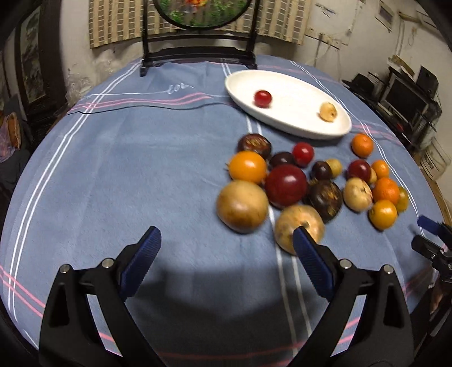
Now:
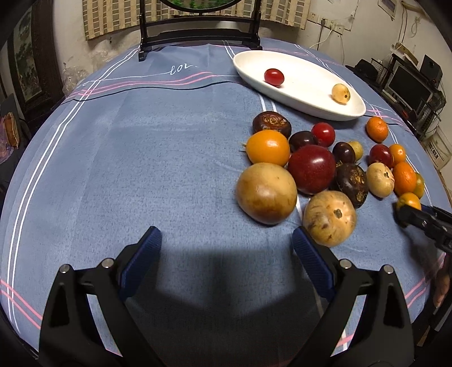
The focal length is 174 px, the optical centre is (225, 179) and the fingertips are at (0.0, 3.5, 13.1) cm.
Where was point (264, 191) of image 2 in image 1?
[237, 205]
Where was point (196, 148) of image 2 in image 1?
[186, 166]
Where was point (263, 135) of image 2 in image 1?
[243, 156]
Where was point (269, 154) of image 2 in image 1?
[247, 173]
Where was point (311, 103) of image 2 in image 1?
[294, 125]
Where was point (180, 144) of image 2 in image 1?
[173, 162]
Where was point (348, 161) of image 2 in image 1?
[324, 178]
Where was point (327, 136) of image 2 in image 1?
[306, 155]
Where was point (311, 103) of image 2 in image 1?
[293, 125]
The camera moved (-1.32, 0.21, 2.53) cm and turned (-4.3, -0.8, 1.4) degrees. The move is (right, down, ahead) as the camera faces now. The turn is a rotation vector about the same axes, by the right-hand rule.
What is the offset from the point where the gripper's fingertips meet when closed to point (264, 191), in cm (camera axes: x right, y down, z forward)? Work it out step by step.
In image 1: (237, 205)
Lens distortion: small
Corrected for the turn = (237, 205) rotated by (4.3, 0.8, -1.4) degrees = (240, 191)
Parallax in x = 240 − 264 = -24 px
Pixels from centre = 240 − 225 = 15 px
Depth = (focal length × move right − pixels from centre × move ahead) ÷ parallax = (174 × (-1.32) − 15 × 2.53) ÷ (-24) = (-229.68 − 37.95) ÷ (-24) = -267.63 ÷ (-24) = 11.2 cm
Right of the camera = (x − centre x) × depth ÷ focal length = (264 − 225) × 11.2 ÷ 174 = 2.5 cm
Down from the camera = (y − centre y) × depth ÷ focal length = (191 − 179) × 11.2 ÷ 174 = 0.8 cm
From the fingertips = (right, down, depth) − fingertips = (2.5, 0.8, 11.2) − (0.0, 3.5, 13.1) = (2.5, -2.7, -1.9) cm
Between the fingers? no
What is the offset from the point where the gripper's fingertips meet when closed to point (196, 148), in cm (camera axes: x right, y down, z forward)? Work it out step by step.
In image 1: (186, 166)
Lens distortion: small
Corrected for the turn = (186, 166) rotated by (4.3, 0.8, -1.4) degrees = (188, 154)
Parallax in x = 188 − 196 = -8 px, too small to triangulate
Depth ≈ 16.1 cm
Right of the camera = (x − centre x) × depth ÷ focal length = (196 − 225) × 16.1 ÷ 174 = -2.7 cm
Down from the camera = (y − centre y) × depth ÷ focal length = (148 − 179) × 16.1 ÷ 174 = -2.9 cm
From the fingertips = (right, down, depth) − fingertips = (-2.7, -2.9, 16.1) − (0.0, 3.5, 13.1) = (-2.7, -6.4, 3.0) cm
Between the fingers? no
